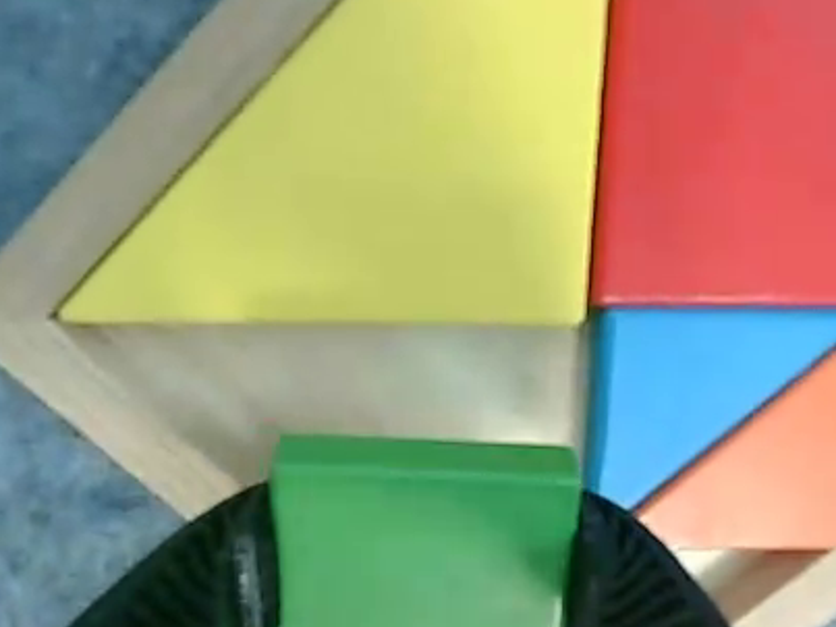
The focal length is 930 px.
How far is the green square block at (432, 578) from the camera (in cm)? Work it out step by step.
Actual size ≈ 3.5 cm
Edge pixels: (280, 571), (566, 585)
Apparent size = √((566 - 280)² + (585 - 571)²) = 286 px
Distance = focal length × actual size / apparent size = 930 × 3.5 / 286 = 11.4 cm
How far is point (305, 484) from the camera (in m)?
0.11
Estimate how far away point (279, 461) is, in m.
0.11
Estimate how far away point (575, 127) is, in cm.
11.4
